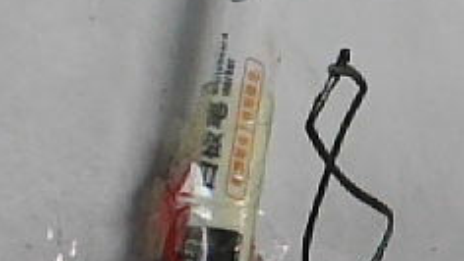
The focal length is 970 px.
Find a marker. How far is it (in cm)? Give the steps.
Pixel: (219, 193)
Edge pixels: (180, 184), (258, 196)
Size in the image = sqrt((258 - 180)^2 + (196 - 184)^2) = 79 px
Physical size: about 1.8 cm
Depth = focal length * physical size / size in the image = 970 * 1.8 / 79 = 22.1 cm
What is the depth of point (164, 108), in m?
0.240
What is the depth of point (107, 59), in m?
0.228
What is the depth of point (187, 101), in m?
0.246
